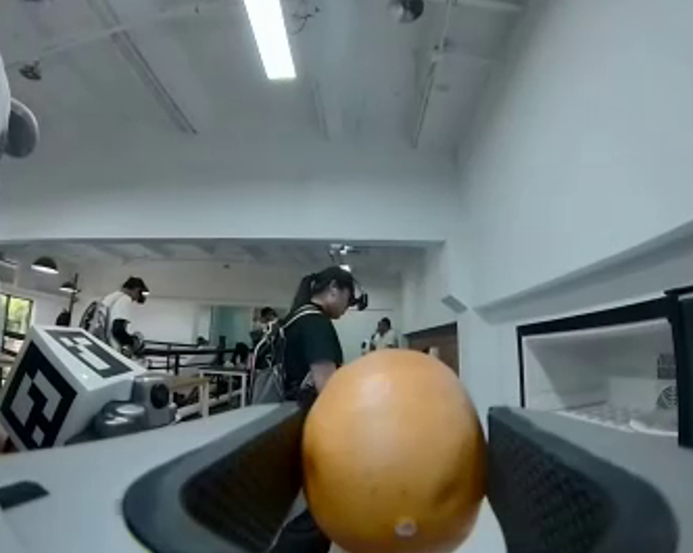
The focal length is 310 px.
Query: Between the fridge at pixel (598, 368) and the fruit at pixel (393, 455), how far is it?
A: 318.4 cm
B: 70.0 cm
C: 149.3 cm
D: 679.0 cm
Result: B
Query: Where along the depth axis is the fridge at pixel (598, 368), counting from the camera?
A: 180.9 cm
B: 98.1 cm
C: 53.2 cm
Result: C
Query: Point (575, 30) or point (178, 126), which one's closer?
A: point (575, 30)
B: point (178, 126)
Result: A
